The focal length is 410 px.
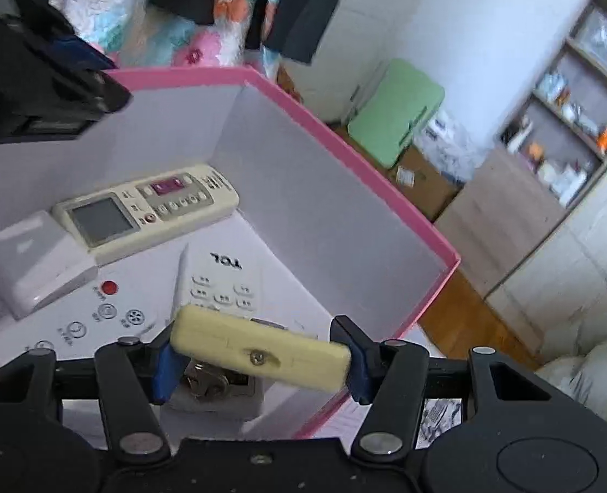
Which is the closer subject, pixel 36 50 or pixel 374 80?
pixel 36 50

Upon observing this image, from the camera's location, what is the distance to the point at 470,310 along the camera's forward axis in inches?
71.17

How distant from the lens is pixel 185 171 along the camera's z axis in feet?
1.040

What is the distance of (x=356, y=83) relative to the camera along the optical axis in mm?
2264

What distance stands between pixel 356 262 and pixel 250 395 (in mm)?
120

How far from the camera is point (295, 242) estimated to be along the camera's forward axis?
0.309 metres

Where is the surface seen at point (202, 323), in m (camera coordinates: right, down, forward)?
(-0.027, 0.021, 0.105)

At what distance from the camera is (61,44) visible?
15.4cm

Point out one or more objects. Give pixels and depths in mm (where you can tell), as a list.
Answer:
- small white case (36,266): 187 mm
- white TCL remote (222,288): 260 mm
- yellowed TCL remote (222,334): 104 mm
- red button (109,287)
- display (145,206): 273 mm

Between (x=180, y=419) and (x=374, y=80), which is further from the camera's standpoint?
(x=374, y=80)

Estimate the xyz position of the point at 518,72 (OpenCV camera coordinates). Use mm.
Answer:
(1142, -879, 1770)

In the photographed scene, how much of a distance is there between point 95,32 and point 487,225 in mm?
1780

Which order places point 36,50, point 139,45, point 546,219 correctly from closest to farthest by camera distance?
point 36,50, point 139,45, point 546,219

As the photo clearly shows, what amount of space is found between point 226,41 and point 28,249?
3.112 feet

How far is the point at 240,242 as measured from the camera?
0.318 metres

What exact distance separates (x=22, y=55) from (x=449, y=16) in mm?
2382

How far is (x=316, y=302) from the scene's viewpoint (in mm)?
313

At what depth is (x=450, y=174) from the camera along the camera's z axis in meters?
2.026
